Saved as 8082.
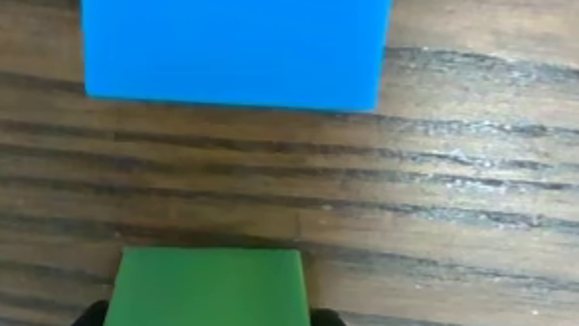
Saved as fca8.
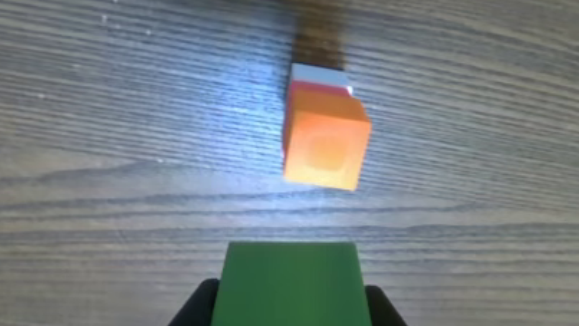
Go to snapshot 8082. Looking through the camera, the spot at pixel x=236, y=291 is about 8.6cm away.
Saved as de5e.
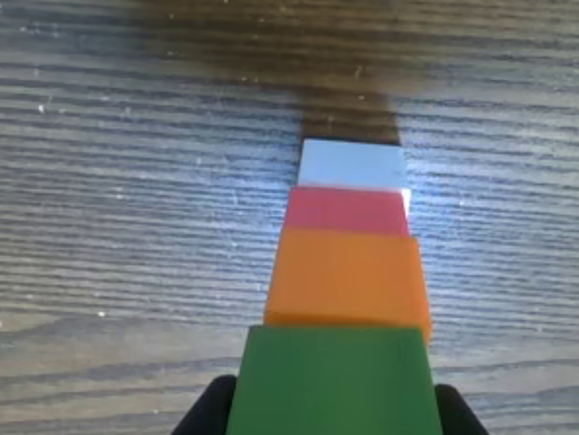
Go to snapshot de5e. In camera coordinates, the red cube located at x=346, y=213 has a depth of 12.6cm.
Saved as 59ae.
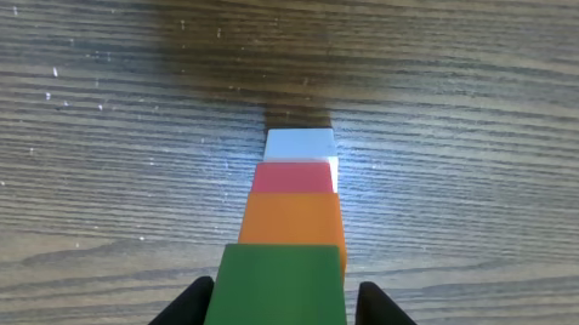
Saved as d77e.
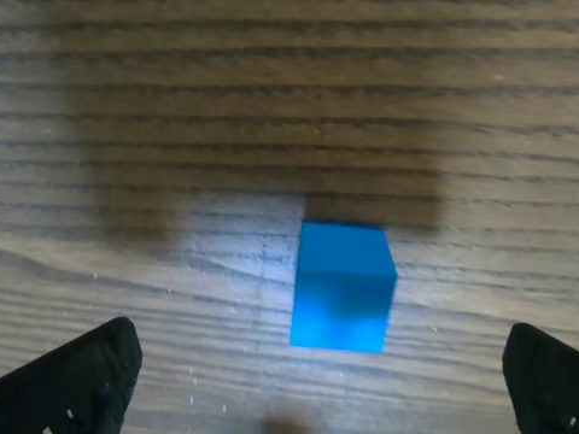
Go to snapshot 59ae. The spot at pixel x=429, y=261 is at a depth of 18.8cm.
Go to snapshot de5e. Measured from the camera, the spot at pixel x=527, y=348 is 19.1cm away.
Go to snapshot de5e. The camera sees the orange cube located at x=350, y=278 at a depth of 10.5cm.
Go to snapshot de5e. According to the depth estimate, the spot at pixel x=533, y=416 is 20.4cm from the camera.
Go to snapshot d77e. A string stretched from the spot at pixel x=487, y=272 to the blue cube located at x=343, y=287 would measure 5.7cm.
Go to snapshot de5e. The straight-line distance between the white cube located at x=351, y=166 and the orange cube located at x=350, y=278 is 5.2cm.
